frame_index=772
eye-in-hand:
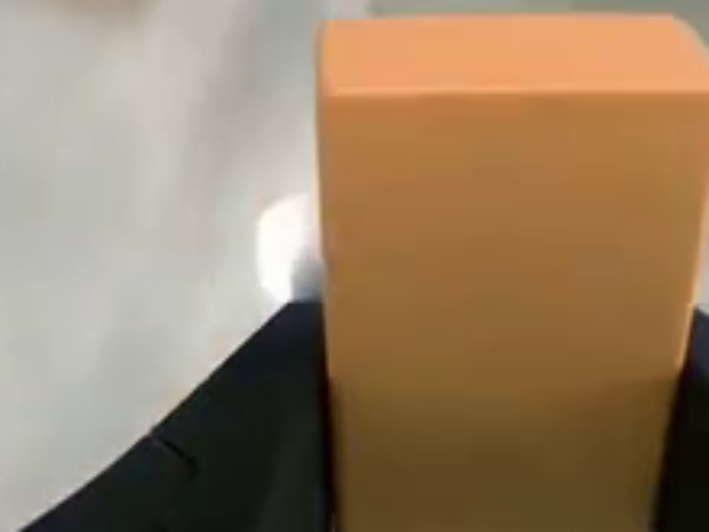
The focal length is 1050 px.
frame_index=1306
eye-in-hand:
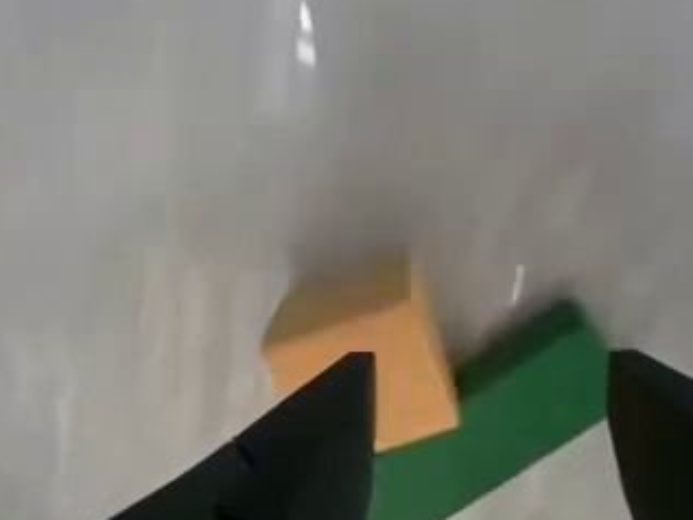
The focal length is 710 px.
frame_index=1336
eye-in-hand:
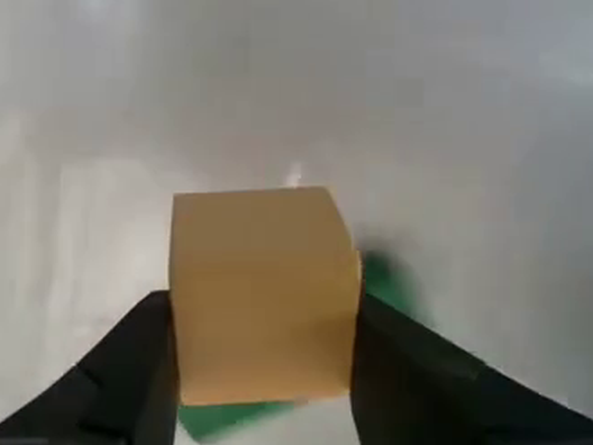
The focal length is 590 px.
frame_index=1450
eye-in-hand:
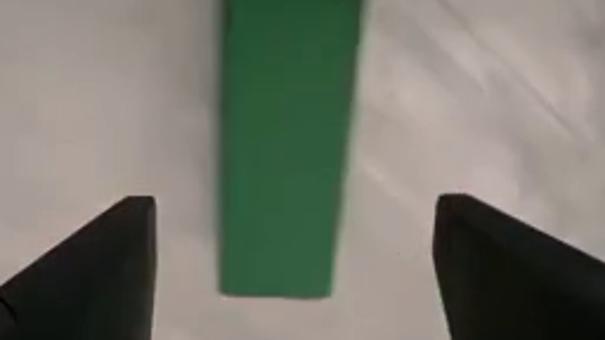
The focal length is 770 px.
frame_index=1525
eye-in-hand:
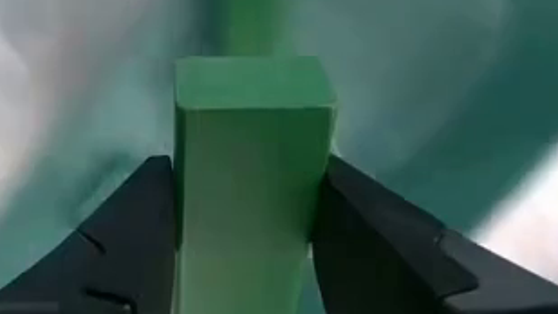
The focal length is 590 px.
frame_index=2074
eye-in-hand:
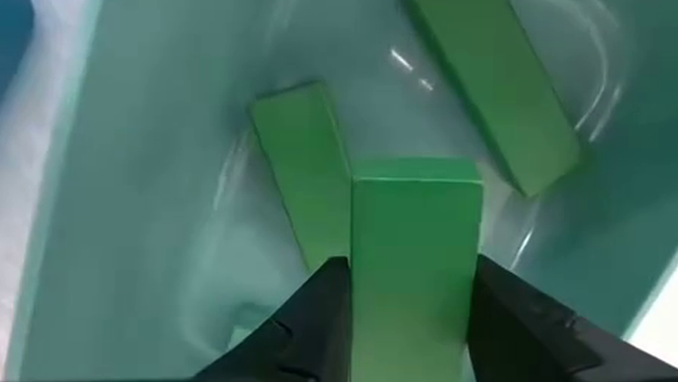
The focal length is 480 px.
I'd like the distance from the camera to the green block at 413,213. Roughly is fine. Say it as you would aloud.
Nine centimetres.

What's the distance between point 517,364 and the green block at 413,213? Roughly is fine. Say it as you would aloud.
Three centimetres.

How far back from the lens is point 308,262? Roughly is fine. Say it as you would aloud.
Seventeen centimetres.

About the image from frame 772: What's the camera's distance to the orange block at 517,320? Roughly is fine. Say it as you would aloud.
Eight centimetres.

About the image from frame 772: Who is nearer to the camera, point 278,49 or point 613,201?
Point 613,201.

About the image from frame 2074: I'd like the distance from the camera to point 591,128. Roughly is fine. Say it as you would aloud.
Sixteen centimetres.

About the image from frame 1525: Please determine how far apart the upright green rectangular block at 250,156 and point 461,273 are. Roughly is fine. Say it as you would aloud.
Four centimetres.

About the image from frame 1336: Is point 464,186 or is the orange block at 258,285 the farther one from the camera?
Point 464,186.

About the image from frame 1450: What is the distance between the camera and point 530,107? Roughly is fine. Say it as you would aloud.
Sixteen centimetres.

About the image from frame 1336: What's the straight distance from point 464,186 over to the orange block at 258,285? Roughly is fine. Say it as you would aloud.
Nine centimetres.

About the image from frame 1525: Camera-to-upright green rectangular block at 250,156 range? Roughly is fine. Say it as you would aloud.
Nine centimetres.

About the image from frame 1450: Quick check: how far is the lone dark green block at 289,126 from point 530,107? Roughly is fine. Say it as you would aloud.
Five centimetres.

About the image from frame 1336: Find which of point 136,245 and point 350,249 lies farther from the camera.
Point 136,245.

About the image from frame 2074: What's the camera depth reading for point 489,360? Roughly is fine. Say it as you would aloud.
Nine centimetres.

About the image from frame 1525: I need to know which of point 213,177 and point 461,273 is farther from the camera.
Point 213,177.

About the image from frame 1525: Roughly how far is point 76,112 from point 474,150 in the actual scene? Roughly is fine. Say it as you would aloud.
Sixteen centimetres.

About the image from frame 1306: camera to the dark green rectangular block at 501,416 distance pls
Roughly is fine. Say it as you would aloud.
Fifteen centimetres.

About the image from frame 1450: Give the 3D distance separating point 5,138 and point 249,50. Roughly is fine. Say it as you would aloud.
Six centimetres.

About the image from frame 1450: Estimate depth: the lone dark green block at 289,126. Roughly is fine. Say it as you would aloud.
Fourteen centimetres.

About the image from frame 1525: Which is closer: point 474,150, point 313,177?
Point 313,177.

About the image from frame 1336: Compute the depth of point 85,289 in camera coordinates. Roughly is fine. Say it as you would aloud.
Sixteen centimetres.

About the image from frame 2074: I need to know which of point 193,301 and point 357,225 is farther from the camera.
Point 193,301.

